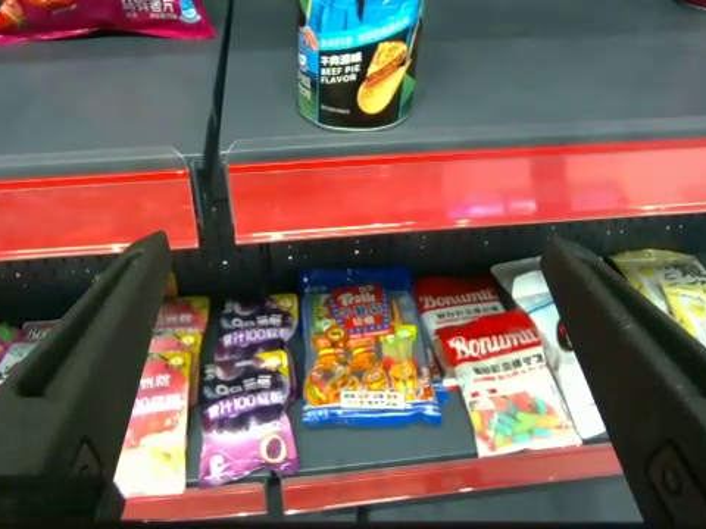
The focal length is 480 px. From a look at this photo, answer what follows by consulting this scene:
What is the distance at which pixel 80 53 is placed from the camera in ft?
1.116

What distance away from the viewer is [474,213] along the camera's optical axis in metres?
0.255

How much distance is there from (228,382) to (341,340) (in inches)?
5.97

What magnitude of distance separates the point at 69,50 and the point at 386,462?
496 millimetres

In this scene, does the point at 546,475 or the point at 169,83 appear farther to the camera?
the point at 546,475

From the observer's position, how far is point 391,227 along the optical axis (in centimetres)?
25.1

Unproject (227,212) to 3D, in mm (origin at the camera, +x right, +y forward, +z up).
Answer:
(-66, 251, 27)

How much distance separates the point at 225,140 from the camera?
9.70 inches

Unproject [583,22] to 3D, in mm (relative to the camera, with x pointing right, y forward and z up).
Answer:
(179, 389, 189)

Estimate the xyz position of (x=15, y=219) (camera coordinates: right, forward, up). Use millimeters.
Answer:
(-169, 231, 22)

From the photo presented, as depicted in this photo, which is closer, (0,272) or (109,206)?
(109,206)

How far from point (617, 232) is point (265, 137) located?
2.278 feet

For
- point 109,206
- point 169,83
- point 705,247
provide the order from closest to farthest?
1. point 109,206
2. point 169,83
3. point 705,247

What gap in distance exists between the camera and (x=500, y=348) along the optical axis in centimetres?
60.8

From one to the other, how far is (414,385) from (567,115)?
385mm

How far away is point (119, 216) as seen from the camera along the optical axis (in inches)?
9.29

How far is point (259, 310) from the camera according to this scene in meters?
0.661

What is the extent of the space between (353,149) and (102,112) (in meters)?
0.151

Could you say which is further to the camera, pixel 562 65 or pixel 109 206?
pixel 562 65

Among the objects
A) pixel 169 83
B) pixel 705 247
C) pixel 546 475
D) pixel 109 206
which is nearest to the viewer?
pixel 109 206

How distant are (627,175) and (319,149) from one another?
0.161 m

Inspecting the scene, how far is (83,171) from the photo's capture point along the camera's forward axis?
22.8 cm

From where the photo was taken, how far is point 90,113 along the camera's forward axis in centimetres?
26.9
